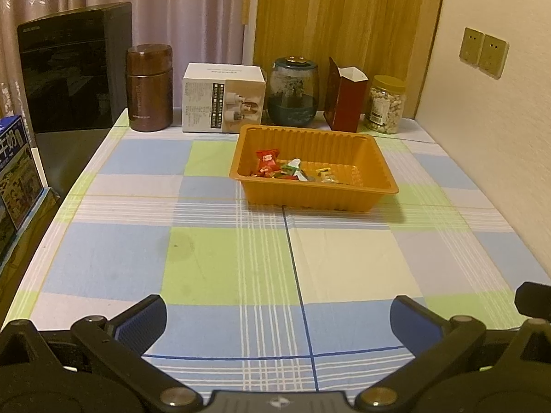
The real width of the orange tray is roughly 274mm.
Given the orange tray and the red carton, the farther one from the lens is the red carton.
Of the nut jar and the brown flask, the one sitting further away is the nut jar.
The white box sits 729mm from the camera.
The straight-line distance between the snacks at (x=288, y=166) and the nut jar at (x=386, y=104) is 376mm.
